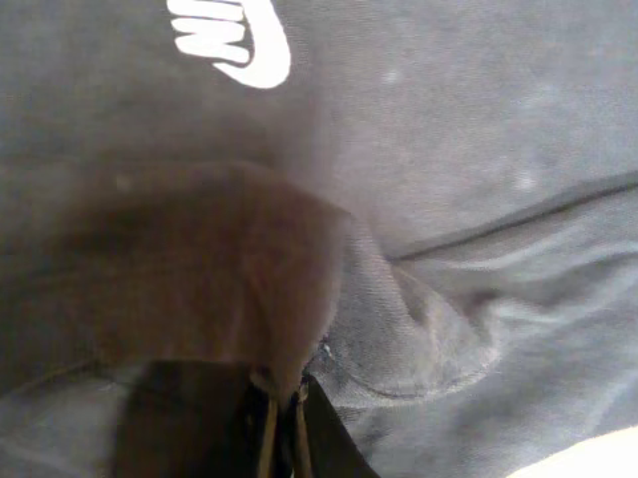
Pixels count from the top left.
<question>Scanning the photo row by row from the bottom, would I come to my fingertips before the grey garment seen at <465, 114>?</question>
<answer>Yes.</answer>
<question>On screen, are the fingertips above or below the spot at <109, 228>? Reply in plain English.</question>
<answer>The fingertips appear below the spot at <109, 228> in the photo.</answer>
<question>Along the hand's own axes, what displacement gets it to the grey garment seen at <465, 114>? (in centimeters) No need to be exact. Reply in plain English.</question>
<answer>Estimate: 5 centimetres right, 5 centimetres up and 5 centimetres forward.</answer>
